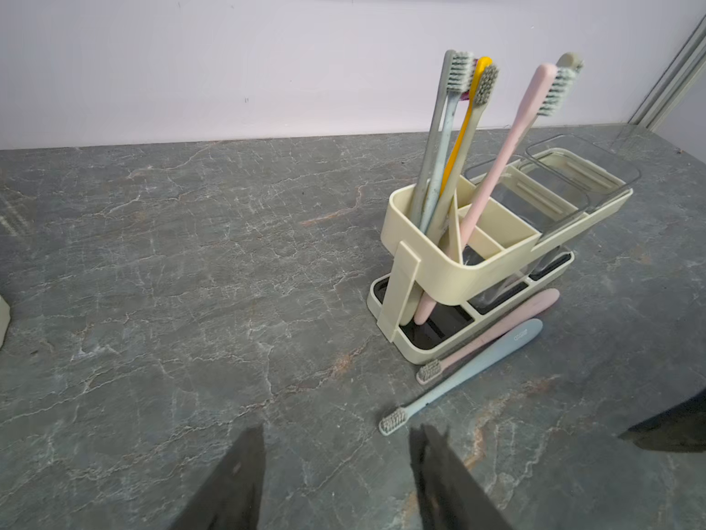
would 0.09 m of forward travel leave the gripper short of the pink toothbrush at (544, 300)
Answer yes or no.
yes
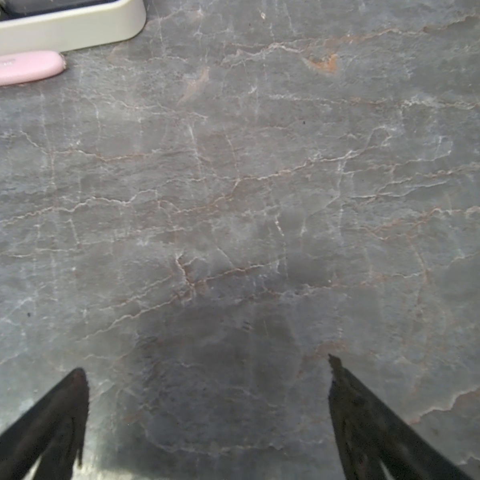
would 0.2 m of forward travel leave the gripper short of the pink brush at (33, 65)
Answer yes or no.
no
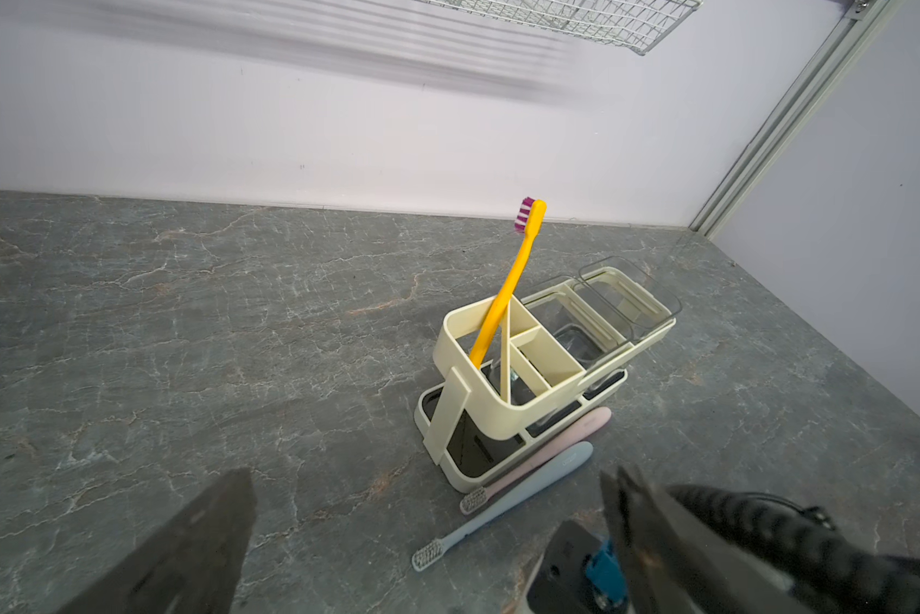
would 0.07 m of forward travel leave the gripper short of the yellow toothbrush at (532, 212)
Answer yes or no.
yes
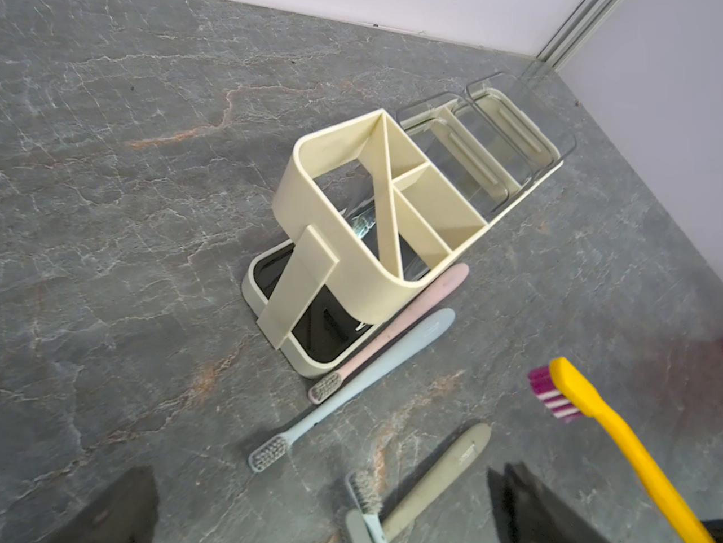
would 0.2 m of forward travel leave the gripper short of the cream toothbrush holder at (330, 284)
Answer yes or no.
no
